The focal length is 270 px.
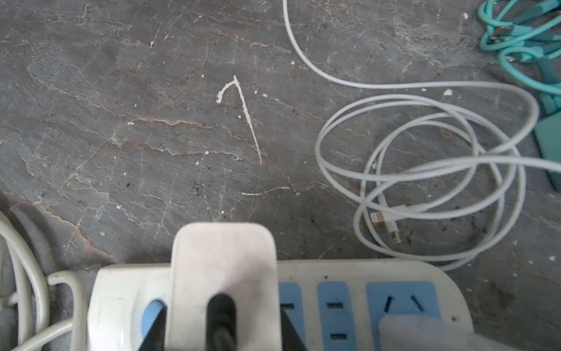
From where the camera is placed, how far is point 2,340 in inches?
5.36

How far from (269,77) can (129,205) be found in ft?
0.443

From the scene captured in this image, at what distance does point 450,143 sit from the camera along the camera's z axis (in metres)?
0.211

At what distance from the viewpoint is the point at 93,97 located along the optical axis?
184 millimetres

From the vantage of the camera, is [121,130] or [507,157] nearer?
[121,130]

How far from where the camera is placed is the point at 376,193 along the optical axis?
0.194 metres

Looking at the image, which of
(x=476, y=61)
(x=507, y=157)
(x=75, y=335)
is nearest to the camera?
(x=75, y=335)

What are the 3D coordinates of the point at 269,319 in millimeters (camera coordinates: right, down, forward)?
(-4, 37, 76)

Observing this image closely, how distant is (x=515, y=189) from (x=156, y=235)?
23.3 centimetres

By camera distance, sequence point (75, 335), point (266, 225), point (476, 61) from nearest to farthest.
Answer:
point (75, 335) → point (266, 225) → point (476, 61)

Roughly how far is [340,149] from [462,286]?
0.102 metres

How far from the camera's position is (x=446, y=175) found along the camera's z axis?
0.204 metres

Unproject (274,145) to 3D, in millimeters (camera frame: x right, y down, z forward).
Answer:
(-6, -20, 193)

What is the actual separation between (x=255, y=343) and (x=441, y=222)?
16.1cm

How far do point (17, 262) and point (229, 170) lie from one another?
142 mm

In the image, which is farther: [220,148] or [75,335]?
[220,148]

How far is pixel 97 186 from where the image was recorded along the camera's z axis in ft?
0.550

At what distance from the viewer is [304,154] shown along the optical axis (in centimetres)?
19.4

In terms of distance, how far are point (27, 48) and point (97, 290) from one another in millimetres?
207

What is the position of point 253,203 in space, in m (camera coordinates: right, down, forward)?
(-0.019, 0.017, 0.181)

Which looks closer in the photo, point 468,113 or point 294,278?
point 294,278

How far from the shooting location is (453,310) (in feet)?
0.503

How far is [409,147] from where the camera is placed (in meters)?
0.206
